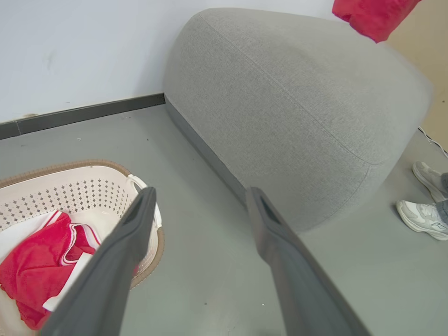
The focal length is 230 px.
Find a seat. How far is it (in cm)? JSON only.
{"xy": [290, 102], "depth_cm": 41.3}
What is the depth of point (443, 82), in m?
1.340
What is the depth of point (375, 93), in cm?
48.6
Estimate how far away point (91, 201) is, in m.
0.471
